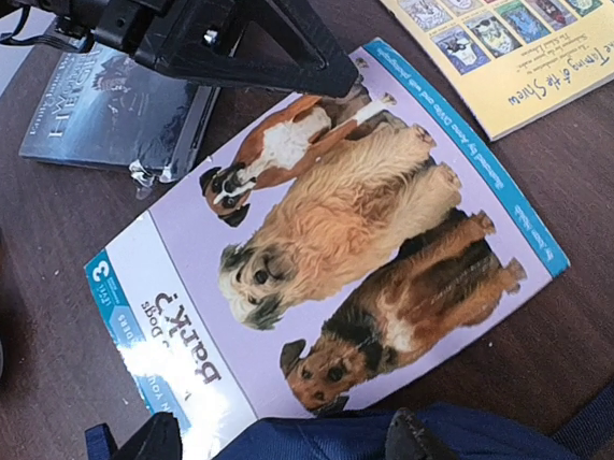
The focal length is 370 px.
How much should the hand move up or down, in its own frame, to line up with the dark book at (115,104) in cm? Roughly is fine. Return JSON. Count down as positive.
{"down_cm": -8}
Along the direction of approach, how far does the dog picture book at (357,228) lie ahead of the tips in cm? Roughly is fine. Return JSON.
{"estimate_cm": 9}
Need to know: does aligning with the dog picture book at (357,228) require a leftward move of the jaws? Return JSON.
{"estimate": false}
